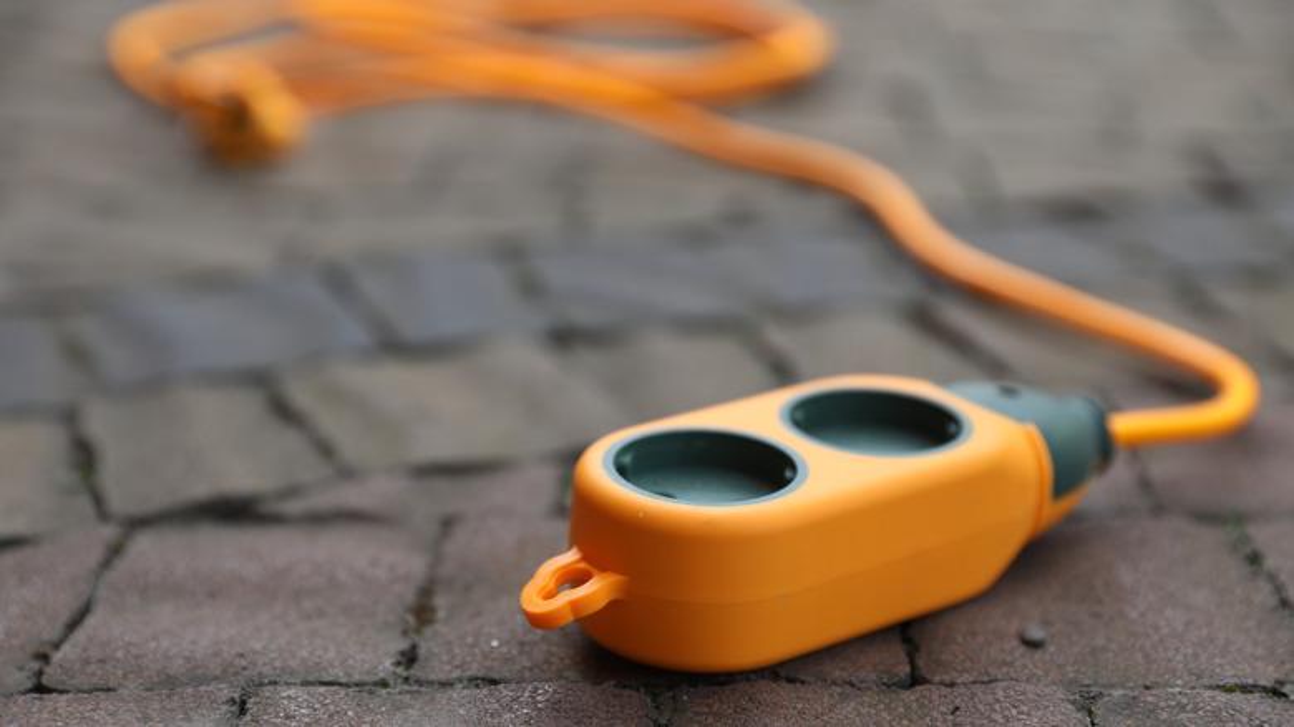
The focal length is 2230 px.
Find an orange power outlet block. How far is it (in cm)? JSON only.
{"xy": [810, 515], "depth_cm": 46.2}
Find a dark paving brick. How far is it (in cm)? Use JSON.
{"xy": [244, 609], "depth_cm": 51.3}
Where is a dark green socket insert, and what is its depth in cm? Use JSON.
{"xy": [705, 467], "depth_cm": 49.2}
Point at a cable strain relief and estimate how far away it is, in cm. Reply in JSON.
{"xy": [1055, 427], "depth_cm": 51.1}
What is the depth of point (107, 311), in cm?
68.1
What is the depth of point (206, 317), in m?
0.678
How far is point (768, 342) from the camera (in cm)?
66.3
